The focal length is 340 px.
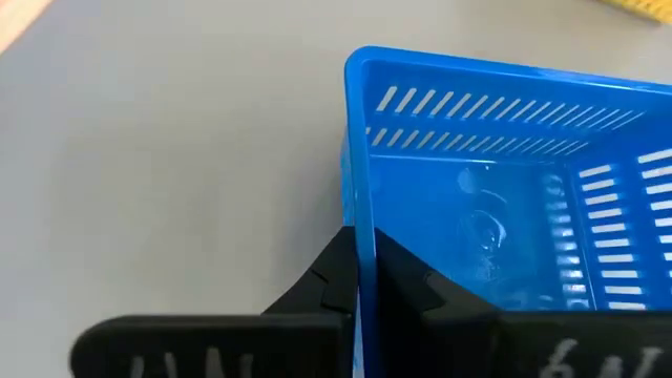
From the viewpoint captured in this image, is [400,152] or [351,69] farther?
[400,152]

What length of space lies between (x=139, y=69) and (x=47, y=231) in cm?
7.2

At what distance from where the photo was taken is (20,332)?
0.12 m

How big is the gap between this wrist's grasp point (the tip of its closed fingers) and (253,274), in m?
0.05

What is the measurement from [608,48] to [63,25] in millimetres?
276

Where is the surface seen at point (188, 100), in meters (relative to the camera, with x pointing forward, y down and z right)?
(0.145, -0.037, -0.062)

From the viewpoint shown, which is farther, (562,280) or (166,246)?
(562,280)

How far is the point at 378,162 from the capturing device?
0.16 metres

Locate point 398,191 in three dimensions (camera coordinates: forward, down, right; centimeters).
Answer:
(15.7, 0.2, 3.0)

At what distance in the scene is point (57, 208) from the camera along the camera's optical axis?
12.7 centimetres

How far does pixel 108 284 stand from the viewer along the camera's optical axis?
126 millimetres

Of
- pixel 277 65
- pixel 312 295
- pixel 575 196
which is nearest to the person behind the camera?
pixel 312 295

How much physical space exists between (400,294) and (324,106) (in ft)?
0.34

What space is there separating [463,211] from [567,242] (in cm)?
5.9

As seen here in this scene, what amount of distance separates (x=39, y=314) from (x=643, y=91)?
0.762 feet

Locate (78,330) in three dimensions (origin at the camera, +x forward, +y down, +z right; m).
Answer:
(0.121, 0.051, -0.091)

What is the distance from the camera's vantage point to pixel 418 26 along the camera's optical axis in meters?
0.17

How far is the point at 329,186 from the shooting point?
0.15 meters

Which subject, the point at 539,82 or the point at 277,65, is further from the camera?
the point at 277,65

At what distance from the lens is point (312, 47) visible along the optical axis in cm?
16.0

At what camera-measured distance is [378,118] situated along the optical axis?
13.3 cm

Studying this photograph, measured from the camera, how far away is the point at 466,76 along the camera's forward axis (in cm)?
11.2

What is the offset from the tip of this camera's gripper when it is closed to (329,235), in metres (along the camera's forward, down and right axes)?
(0.034, 0.001, -0.012)

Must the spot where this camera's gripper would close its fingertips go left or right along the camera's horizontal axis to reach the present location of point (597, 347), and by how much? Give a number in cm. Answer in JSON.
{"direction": "right", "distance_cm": 1.8}

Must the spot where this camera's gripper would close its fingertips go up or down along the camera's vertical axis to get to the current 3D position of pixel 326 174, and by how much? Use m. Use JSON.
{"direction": "up", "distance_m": 0.024}

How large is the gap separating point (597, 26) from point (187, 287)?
0.26m

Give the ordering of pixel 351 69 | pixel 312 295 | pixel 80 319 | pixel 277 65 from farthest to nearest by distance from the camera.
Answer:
pixel 277 65, pixel 80 319, pixel 351 69, pixel 312 295
